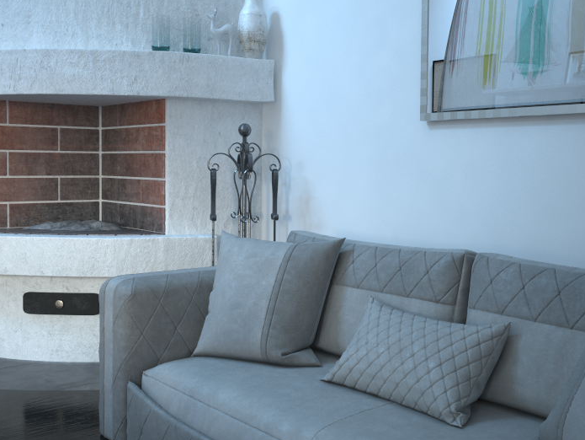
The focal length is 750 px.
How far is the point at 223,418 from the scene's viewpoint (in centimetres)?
229

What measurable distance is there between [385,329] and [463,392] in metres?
0.34

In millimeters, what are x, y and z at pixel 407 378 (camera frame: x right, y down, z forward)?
(328, 450, 2125)

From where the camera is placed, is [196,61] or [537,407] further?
[196,61]

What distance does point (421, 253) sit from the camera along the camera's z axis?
2473mm

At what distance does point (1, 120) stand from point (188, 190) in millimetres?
1139

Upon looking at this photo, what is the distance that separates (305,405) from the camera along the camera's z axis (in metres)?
2.19

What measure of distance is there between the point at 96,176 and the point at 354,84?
1.81 metres

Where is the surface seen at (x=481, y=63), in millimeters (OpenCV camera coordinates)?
(756, -623, 2935)

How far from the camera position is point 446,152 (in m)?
3.14

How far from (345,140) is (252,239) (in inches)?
39.9

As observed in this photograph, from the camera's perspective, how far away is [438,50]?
3.11 metres

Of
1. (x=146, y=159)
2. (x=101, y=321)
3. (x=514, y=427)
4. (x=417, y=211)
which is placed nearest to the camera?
(x=514, y=427)

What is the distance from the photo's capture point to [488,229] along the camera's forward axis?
2.99 metres

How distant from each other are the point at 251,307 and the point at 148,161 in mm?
1682

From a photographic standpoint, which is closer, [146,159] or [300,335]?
[300,335]

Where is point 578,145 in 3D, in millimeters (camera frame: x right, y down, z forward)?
(1034, -269, 2654)

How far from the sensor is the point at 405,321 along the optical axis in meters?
2.28

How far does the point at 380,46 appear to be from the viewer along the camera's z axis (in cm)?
342

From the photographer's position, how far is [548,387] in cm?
199

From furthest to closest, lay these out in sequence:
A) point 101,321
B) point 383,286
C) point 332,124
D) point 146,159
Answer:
point 146,159
point 332,124
point 101,321
point 383,286

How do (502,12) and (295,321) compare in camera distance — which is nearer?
(295,321)

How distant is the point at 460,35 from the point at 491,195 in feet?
2.19
